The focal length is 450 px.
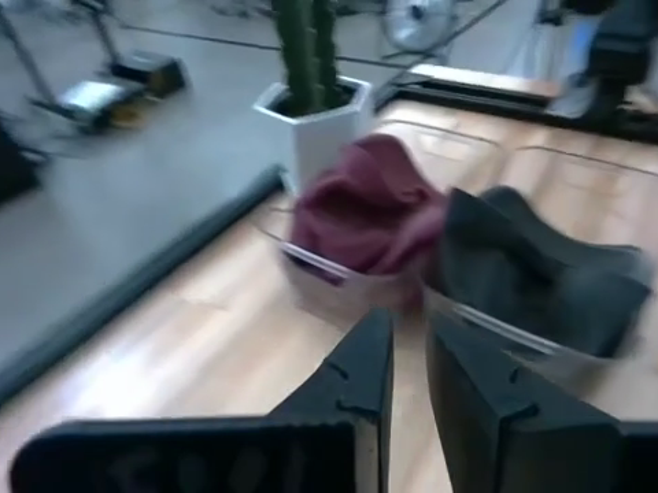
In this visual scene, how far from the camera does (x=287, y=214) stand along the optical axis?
61.3 cm

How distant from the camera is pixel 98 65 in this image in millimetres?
3833

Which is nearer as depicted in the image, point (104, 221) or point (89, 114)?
point (104, 221)

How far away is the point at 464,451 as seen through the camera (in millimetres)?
75

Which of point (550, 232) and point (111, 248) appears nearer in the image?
point (550, 232)

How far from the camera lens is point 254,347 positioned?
0.454m

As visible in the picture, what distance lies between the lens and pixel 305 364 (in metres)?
0.429

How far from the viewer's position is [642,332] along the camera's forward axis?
0.392m

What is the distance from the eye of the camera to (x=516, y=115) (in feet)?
2.389

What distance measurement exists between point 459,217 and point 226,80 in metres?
3.686

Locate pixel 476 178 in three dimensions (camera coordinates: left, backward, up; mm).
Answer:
(-210, -615, 96)

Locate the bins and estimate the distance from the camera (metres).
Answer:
[372,291], 0.388 metres

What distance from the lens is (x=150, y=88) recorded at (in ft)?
11.384

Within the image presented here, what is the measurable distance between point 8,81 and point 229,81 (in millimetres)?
1774

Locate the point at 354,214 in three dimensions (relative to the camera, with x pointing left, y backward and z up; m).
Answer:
(-0.026, -0.439, 0.032)

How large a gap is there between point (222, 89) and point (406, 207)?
11.252ft

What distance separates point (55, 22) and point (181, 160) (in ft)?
11.122

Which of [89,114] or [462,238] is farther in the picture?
[89,114]
